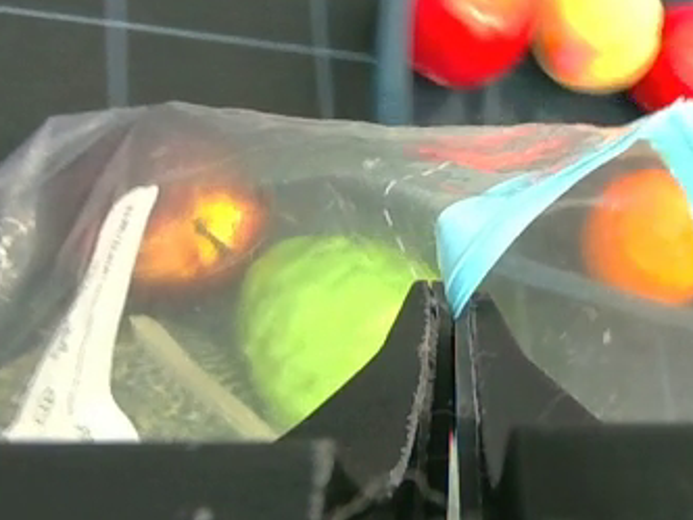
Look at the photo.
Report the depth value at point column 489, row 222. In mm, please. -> 128
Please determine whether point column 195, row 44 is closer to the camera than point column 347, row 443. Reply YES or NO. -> NO
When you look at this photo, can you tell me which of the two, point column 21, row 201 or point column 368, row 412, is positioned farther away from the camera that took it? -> point column 21, row 201
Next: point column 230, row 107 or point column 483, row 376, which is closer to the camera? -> point column 483, row 376
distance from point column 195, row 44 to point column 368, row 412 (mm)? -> 351
